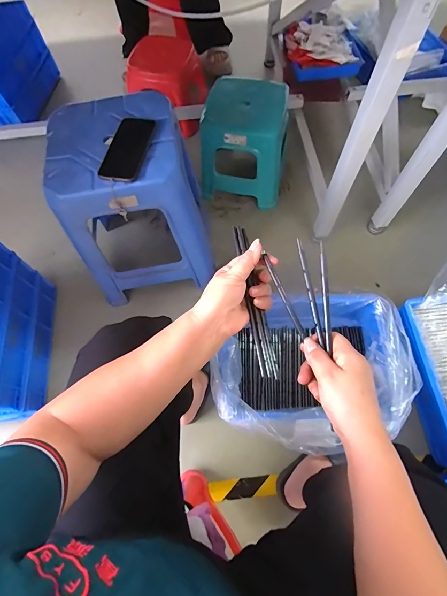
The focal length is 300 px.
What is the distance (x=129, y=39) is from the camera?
1286mm

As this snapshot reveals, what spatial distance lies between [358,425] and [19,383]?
796 mm

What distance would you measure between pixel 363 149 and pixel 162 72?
816 mm

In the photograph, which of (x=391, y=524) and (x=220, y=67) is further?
(x=220, y=67)

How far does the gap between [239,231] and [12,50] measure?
1.35 m

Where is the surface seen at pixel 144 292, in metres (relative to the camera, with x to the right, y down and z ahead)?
(-0.242, -0.017, 0.930)

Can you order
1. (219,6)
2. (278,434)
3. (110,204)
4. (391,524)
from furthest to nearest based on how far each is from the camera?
1. (219,6)
2. (278,434)
3. (110,204)
4. (391,524)

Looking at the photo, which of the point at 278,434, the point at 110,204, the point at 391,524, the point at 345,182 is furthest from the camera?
the point at 345,182

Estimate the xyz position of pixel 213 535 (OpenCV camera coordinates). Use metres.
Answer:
(-0.018, 0.407, 0.519)

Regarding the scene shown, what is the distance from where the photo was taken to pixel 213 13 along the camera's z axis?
1230mm

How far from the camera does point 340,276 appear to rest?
98.8 cm

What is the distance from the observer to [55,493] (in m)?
0.27

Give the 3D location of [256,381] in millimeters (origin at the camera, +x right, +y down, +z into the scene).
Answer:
(91, 227, 827)

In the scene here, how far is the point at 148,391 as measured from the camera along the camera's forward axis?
0.34m

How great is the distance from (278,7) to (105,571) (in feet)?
5.38

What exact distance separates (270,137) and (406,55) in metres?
0.39

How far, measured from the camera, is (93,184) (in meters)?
0.60

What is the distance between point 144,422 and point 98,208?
450mm

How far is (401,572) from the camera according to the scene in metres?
0.26

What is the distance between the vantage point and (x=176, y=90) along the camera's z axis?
1047mm

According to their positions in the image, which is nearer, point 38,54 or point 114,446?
point 114,446

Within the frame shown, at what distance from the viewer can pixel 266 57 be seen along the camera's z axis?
53.50 inches

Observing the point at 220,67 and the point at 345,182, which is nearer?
the point at 345,182
